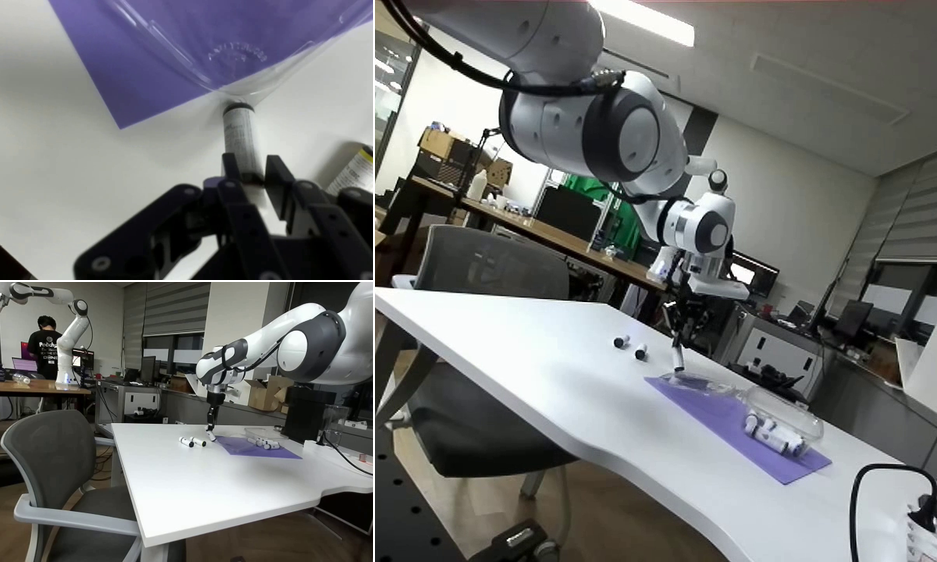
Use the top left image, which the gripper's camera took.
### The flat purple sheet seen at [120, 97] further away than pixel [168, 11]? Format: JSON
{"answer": true}

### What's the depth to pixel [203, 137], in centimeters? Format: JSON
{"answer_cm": 23.6}

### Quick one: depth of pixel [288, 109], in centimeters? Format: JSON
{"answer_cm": 21.0}

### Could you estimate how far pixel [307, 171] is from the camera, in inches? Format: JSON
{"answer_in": 8.8}

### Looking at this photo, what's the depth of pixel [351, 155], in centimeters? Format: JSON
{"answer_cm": 21.1}

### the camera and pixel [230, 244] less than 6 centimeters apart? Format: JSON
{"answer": false}

